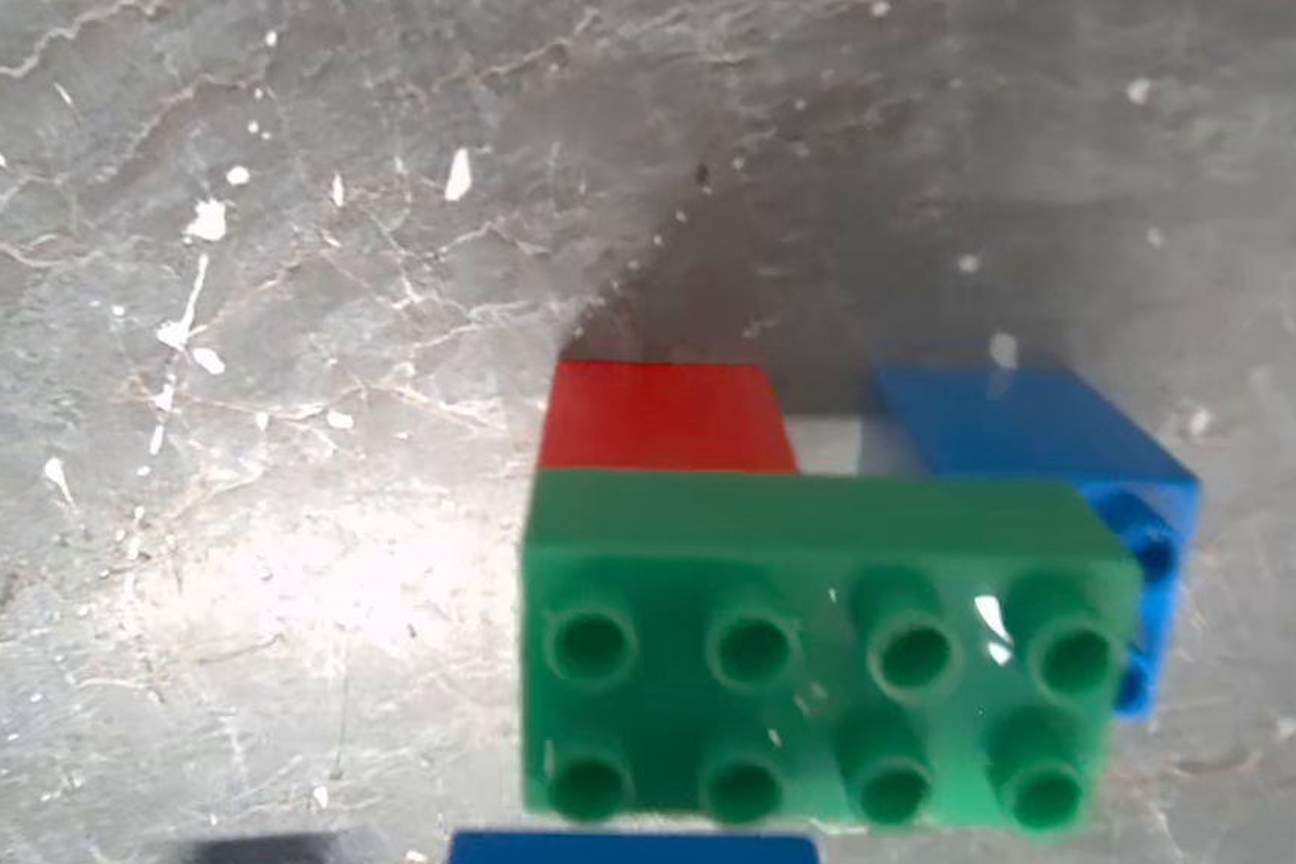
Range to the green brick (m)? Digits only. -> 0.103
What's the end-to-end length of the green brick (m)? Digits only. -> 0.060
